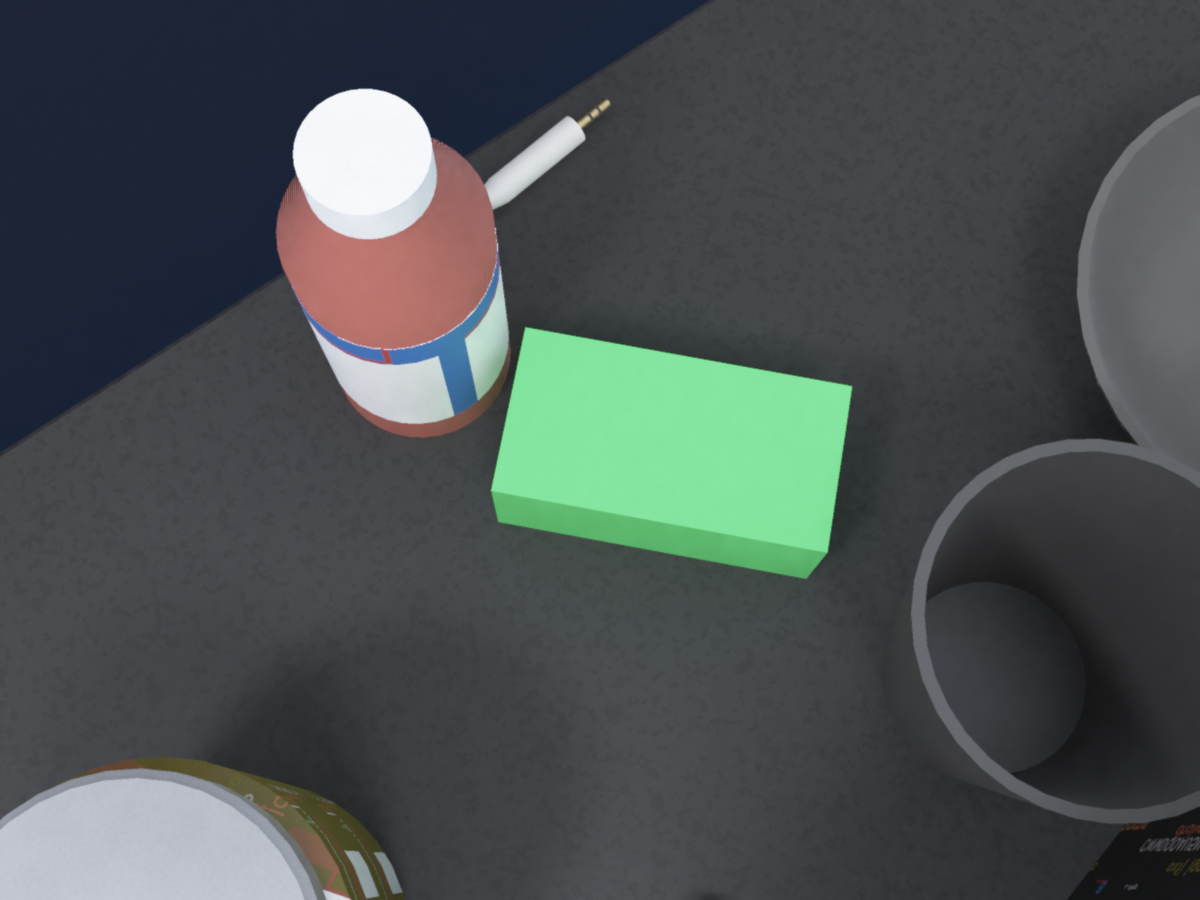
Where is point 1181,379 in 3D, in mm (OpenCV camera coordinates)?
(176, -21, 459)

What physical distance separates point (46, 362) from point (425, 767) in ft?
1.413

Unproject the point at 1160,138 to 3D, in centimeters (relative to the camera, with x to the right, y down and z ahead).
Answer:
(16.3, -9.0, 44.1)

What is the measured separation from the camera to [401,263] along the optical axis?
350mm

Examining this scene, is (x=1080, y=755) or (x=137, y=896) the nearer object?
(x=137, y=896)

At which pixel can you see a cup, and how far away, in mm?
(1060, 634), 438 mm

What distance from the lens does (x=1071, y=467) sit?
0.360 meters

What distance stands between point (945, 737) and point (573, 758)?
0.402 feet

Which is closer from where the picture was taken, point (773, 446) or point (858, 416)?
point (773, 446)

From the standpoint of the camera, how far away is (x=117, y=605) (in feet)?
1.445

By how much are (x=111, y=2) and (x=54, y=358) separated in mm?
252

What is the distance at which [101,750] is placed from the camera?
0.430 metres

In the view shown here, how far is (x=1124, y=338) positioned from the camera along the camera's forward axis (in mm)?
455

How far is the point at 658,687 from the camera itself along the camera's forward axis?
1.432ft

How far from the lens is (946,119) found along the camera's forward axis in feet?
1.592

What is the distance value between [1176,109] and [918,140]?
0.258ft

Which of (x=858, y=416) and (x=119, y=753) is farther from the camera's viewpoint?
(x=858, y=416)

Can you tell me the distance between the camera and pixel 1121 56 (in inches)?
19.38

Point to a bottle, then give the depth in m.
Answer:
(395, 265), 0.350 m
